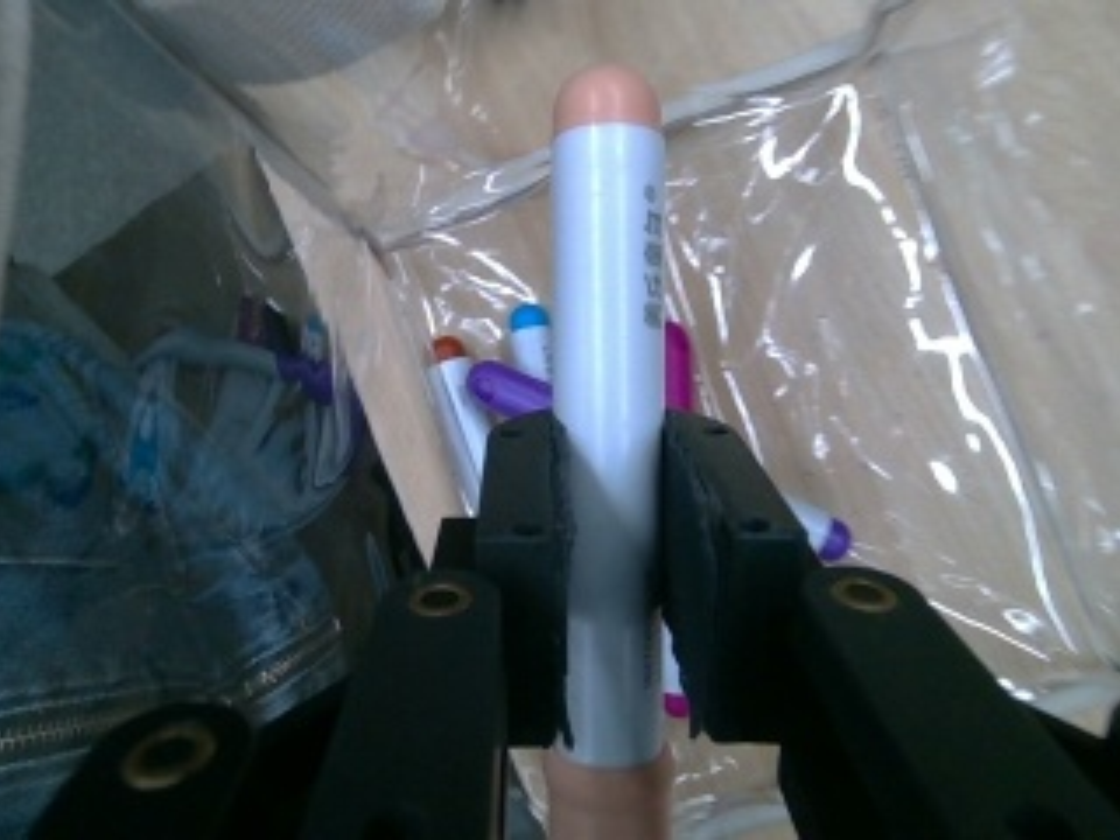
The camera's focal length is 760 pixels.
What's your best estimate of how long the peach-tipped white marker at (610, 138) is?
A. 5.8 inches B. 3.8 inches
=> B.
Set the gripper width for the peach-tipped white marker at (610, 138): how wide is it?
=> 0.6 inches
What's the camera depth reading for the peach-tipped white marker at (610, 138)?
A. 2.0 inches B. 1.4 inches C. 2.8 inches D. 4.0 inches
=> D.
